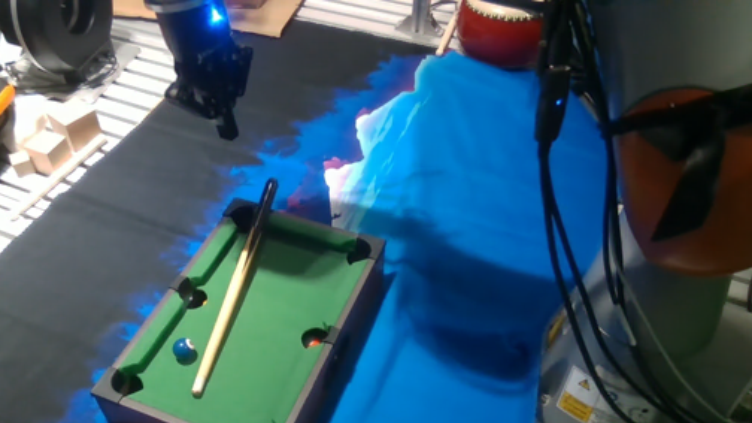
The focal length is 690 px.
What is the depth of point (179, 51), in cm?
72.9
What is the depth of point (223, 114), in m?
0.801
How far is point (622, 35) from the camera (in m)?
0.478
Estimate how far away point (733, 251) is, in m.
0.481
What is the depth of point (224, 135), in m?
0.822
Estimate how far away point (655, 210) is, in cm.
49.8
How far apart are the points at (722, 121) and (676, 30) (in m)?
0.068
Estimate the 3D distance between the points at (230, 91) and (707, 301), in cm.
53.6
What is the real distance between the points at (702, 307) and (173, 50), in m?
0.559
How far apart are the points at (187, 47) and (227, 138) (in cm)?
13.4
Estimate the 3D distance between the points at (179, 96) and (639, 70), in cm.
46.0
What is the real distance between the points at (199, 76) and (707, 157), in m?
0.508
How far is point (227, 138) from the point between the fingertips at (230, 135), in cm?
1.1
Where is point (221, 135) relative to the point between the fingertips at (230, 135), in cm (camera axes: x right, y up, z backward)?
-0.8, -0.4, 1.9
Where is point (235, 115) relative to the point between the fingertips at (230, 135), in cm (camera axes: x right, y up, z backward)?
0.8, 1.9, 2.0
